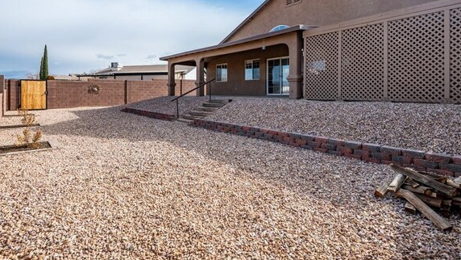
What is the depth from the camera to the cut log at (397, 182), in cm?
334.3
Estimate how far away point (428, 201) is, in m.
2.92
